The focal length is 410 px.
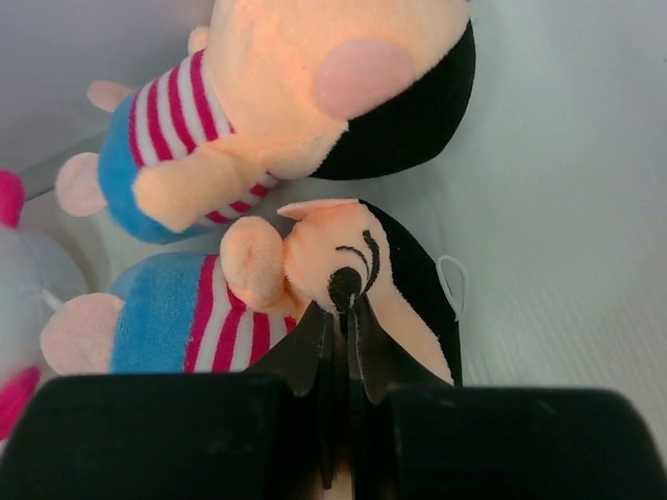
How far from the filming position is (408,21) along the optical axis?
127mm

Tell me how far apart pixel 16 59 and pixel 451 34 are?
199 millimetres

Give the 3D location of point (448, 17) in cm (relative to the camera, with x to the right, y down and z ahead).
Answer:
(3.6, -7.7, 13.3)

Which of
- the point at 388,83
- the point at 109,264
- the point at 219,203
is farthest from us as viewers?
the point at 109,264

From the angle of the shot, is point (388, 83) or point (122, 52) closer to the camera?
point (388, 83)

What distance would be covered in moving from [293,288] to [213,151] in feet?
0.19

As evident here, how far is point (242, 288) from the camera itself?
0.14 metres

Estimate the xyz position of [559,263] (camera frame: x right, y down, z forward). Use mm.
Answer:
(104, 6, 192)

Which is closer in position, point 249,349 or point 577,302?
point 249,349

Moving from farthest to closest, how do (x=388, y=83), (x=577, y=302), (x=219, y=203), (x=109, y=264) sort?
(x=109, y=264) > (x=577, y=302) > (x=219, y=203) > (x=388, y=83)

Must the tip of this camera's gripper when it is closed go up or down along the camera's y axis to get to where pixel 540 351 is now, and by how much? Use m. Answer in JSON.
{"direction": "down", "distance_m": 0.029}

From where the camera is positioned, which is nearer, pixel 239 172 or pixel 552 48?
pixel 239 172

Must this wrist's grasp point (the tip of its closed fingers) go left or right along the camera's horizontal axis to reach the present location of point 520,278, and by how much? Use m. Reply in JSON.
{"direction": "right", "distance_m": 0.087}

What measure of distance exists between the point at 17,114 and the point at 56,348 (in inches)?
6.25

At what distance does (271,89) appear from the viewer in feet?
0.45

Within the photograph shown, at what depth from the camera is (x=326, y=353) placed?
0.295 ft

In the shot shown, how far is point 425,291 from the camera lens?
0.15 metres

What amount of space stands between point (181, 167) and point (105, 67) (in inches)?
4.45

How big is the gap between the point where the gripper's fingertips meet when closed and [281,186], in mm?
100

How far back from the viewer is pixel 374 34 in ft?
0.41

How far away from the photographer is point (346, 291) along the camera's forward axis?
0.13 metres

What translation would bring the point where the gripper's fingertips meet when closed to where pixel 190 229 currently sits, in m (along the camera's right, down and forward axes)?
(-0.063, -0.028, 0.021)

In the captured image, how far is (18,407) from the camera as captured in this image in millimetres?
187

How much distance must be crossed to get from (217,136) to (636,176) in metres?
0.19

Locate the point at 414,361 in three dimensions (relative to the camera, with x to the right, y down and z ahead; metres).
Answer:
(0.016, 0.023, 0.084)

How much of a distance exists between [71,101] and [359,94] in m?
0.19

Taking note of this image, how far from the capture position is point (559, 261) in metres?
0.19
